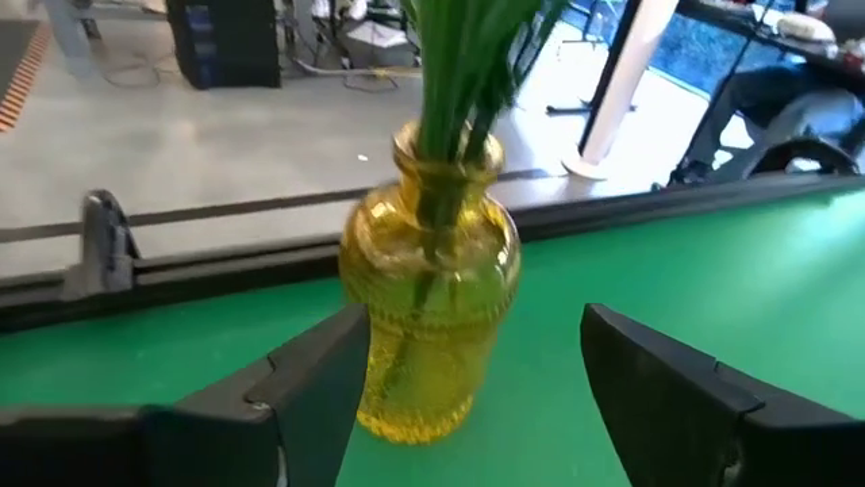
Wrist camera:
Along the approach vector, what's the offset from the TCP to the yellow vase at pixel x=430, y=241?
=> 35 millimetres
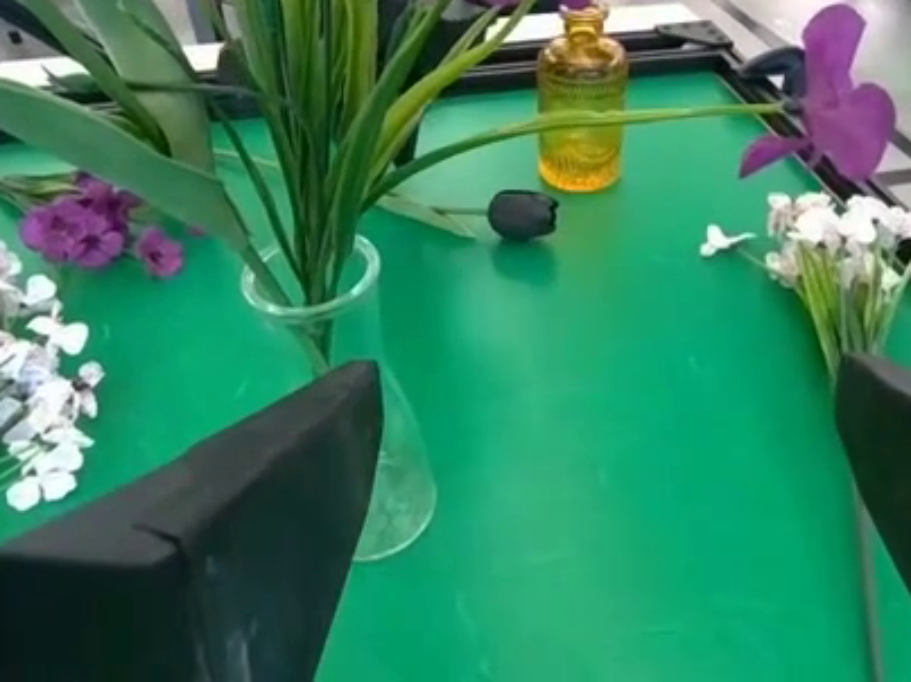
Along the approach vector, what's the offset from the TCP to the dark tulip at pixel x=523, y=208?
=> 388 millimetres
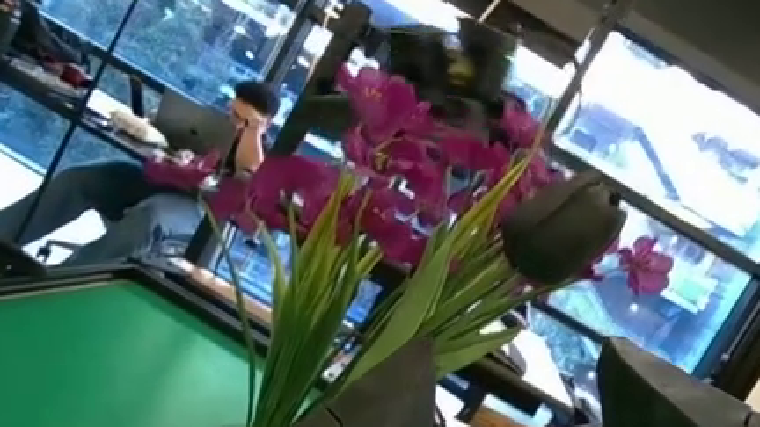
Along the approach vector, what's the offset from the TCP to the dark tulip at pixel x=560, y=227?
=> 108 millimetres
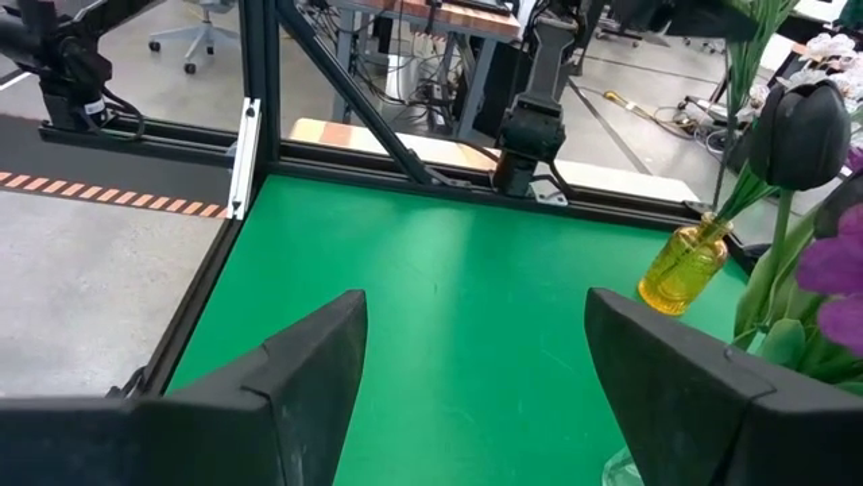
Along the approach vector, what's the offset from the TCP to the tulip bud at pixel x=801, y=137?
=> 84 millimetres
